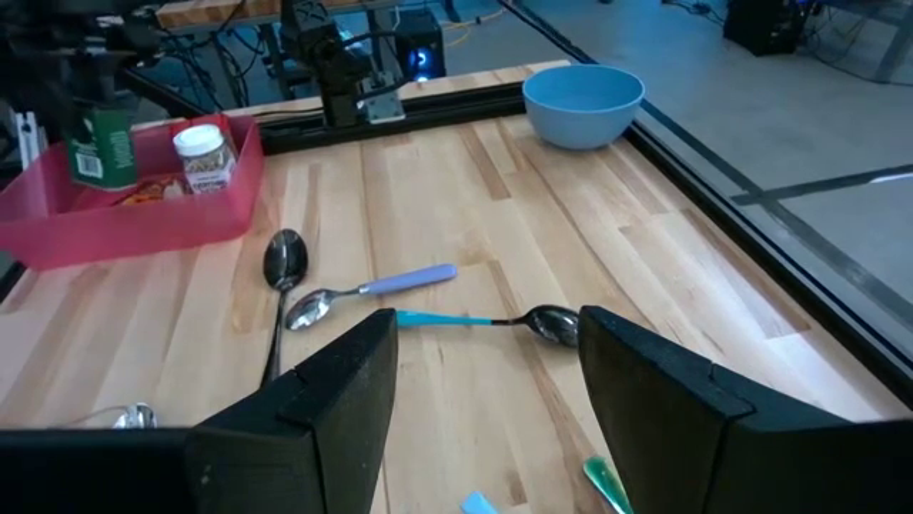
Q1. Sliding the pink bin at (54, 236) straight sideways out of the frame, which way is the longer trip, left or right?
A1. Right.

Q2. In standard image coordinates, is the x value of the pink bin at (54, 236) greater than half the image width?
A2. No.

